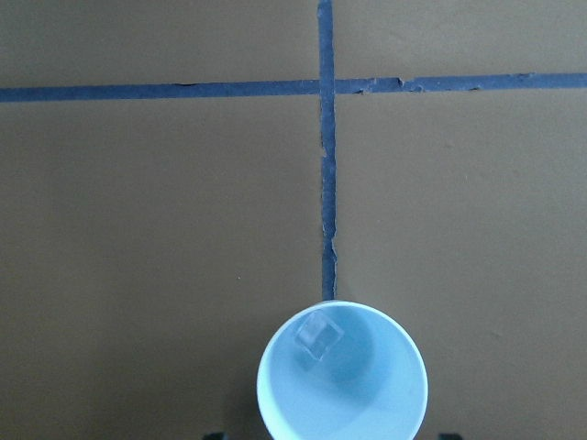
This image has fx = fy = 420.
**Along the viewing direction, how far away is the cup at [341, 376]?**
26.7 cm

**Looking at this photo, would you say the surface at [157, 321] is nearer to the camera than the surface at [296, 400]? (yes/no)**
no

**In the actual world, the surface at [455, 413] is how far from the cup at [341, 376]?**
7.7 cm

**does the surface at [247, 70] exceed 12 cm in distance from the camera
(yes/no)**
yes

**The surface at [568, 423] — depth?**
26.6 cm

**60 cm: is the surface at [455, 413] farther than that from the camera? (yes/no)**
no

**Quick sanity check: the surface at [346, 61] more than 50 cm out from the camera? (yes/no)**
no

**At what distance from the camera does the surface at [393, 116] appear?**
28.0 cm

